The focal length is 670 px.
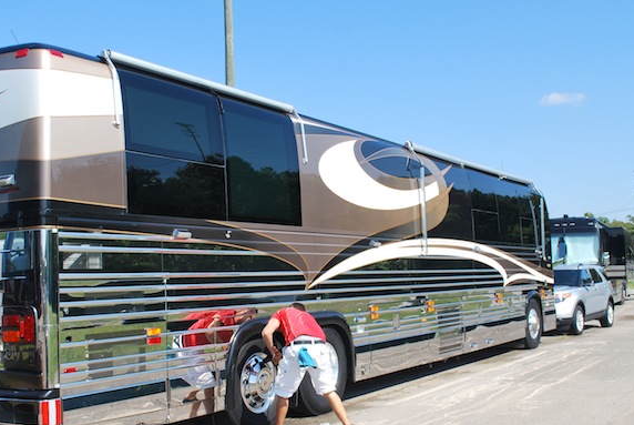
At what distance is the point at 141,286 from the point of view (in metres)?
5.73

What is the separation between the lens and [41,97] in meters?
5.35

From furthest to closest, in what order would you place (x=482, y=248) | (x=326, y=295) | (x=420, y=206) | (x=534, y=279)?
(x=534, y=279) > (x=482, y=248) > (x=420, y=206) > (x=326, y=295)

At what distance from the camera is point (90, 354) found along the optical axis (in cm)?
531

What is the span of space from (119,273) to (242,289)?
1540mm

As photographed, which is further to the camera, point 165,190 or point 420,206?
point 420,206

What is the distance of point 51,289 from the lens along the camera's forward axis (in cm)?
507

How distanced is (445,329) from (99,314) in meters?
6.85

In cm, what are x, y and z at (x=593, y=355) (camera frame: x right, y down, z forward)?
(531, 275, 1276)

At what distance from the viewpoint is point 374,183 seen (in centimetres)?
947

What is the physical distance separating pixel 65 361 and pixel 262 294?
7.82 feet

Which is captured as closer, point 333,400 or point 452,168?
point 333,400

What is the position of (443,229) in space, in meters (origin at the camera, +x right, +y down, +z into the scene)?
(2.12, 0.28, 11.19)

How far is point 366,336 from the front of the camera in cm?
874

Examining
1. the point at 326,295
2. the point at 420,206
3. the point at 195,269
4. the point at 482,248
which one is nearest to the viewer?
the point at 195,269

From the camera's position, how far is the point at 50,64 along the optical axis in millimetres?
5456

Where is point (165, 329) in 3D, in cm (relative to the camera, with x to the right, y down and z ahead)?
(-133, 103, 592)

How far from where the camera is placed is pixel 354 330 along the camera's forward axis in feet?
27.9

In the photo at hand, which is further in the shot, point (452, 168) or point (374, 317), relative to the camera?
point (452, 168)

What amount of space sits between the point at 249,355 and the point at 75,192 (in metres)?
2.56

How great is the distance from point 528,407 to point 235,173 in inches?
179

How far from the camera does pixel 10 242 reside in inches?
206

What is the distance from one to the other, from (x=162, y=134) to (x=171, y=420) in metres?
2.55
